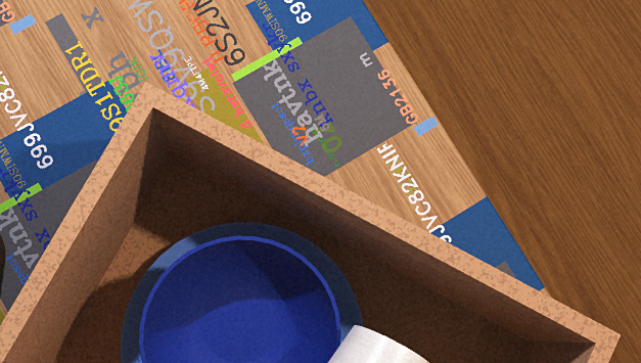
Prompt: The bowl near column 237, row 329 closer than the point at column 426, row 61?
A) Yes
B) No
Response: A

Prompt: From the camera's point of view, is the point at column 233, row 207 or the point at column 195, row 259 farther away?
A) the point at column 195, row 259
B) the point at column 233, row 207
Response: B

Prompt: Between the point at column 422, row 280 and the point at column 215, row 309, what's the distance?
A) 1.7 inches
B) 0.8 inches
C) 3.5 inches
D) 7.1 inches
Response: D

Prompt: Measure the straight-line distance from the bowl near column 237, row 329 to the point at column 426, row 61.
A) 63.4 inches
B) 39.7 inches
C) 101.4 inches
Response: B

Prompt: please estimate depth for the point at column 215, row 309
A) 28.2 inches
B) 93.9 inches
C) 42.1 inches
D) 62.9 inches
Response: A

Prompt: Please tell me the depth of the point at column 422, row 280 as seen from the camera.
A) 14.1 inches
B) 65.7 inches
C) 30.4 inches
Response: C

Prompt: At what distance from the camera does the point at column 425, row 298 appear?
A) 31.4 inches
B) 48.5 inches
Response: A

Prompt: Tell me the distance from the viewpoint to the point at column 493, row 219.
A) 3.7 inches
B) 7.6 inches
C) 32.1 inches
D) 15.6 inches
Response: C

